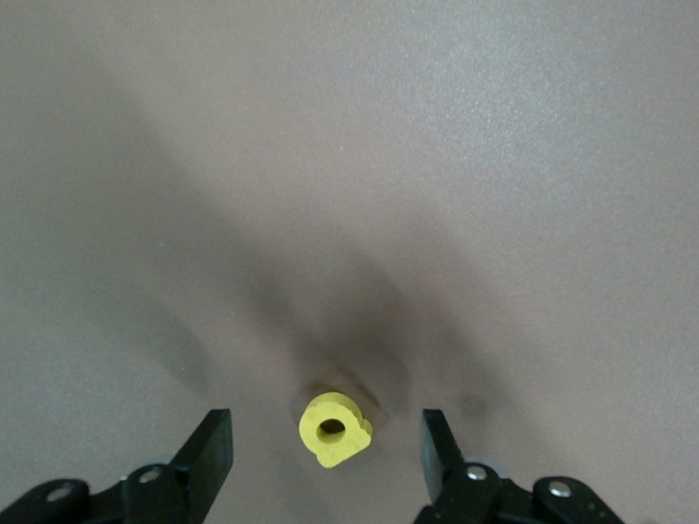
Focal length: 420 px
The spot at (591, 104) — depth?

13.7 cm.

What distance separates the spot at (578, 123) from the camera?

13.8 cm from the camera.

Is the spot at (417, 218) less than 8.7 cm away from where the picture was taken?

no

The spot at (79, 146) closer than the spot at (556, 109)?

no

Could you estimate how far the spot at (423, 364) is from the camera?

Around 15.9 cm.

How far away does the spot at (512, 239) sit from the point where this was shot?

I'd say 14.7 cm.

